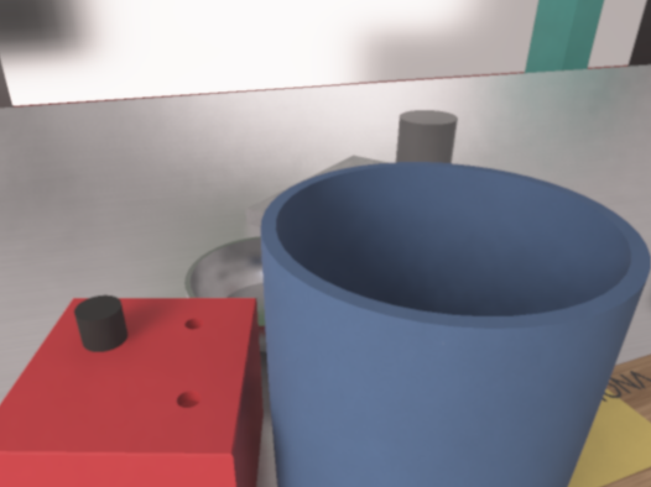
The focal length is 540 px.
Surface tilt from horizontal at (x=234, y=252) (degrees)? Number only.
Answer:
84
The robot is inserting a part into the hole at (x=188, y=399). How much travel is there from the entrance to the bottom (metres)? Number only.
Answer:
0.004
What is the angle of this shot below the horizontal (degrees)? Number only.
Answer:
27
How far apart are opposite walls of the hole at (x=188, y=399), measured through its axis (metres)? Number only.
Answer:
0.007
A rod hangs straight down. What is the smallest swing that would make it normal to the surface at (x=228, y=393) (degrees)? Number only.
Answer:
0
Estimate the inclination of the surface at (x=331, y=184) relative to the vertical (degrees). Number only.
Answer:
1
